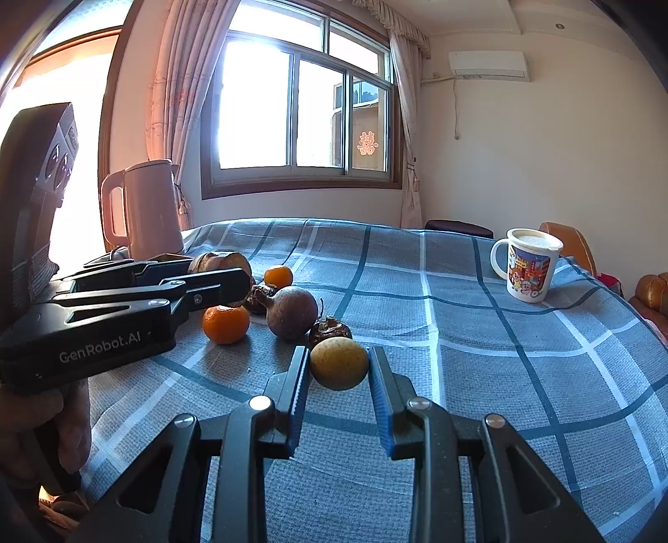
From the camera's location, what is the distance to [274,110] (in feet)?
4.288

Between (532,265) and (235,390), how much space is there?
1.299 feet

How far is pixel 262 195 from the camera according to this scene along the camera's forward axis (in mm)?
1364

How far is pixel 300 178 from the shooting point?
1551 millimetres

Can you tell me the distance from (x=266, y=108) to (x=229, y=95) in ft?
0.871

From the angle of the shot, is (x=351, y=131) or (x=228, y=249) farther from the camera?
(x=351, y=131)

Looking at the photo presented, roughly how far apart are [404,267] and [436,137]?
2.425m

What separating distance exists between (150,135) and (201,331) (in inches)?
44.79

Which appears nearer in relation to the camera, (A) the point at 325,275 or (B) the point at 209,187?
(A) the point at 325,275

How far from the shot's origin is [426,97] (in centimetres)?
200.7

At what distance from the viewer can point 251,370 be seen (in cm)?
20.0

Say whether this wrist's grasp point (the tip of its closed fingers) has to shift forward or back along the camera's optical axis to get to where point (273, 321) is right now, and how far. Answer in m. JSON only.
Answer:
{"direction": "forward", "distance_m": 0.086}

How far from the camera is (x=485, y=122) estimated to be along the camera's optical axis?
1732mm

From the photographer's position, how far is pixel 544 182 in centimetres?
154.2

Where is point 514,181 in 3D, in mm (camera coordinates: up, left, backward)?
(953, -1604, -1753)

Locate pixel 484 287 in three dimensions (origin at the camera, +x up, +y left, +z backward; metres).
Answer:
(0.001, -0.240, -0.369)

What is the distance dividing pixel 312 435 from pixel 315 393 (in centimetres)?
3.9

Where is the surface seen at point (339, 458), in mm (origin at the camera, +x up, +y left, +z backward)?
(-102, -2, -129)

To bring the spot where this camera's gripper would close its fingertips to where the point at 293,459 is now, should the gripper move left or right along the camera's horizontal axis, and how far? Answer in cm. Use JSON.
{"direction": "left", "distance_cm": 2.7}

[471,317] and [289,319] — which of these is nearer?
[289,319]

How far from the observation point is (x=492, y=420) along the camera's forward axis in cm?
6.3

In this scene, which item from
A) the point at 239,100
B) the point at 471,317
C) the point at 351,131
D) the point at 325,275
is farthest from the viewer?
the point at 351,131

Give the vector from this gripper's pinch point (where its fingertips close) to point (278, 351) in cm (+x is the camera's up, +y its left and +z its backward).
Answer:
(-2.2, 5.5, -9.7)

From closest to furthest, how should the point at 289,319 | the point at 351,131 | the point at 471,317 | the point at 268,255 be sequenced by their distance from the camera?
the point at 289,319 → the point at 471,317 → the point at 268,255 → the point at 351,131

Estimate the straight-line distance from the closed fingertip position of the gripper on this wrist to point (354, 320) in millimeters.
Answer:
151

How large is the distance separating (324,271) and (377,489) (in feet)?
1.086

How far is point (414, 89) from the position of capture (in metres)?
1.820
